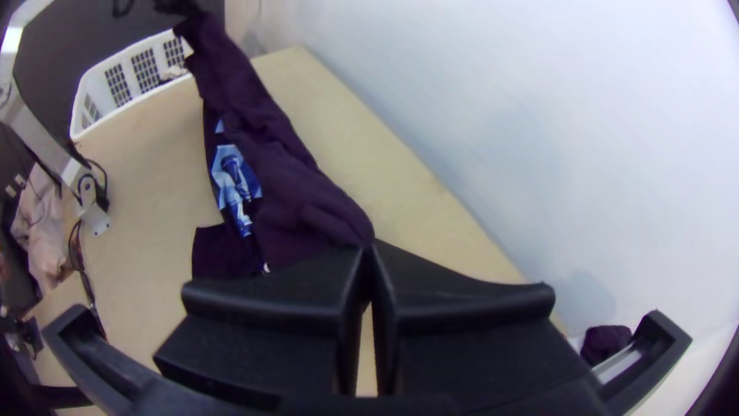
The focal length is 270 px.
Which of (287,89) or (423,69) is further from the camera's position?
(287,89)

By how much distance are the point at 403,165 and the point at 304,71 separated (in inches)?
15.02

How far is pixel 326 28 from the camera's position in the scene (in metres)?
0.61

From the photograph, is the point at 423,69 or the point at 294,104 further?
the point at 294,104

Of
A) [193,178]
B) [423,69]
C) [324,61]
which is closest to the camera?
[193,178]

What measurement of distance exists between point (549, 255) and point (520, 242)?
0.262 ft

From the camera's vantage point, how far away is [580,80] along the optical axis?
0.28m

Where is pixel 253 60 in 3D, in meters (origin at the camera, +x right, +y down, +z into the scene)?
(-0.335, -0.410, 0.617)

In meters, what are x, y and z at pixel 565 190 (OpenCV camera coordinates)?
(0.368, -0.021, 0.400)

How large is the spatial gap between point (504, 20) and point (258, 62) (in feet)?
2.07

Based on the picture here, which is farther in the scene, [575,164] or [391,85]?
[391,85]

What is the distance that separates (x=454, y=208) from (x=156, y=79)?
3.752ft

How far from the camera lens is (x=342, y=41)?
600 millimetres

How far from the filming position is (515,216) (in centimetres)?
51.9

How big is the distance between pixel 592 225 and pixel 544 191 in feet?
0.43

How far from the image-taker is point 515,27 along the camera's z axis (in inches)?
12.14

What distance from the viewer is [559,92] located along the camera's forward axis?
1.044 feet

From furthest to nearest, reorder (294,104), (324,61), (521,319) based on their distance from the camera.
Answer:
1. (324,61)
2. (294,104)
3. (521,319)

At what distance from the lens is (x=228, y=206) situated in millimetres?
379

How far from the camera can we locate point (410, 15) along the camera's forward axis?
1.412 ft

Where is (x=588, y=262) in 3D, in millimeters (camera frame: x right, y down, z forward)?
(469, 137, 420)

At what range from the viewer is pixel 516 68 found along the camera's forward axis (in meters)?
0.35

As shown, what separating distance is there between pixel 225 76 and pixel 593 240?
0.72m
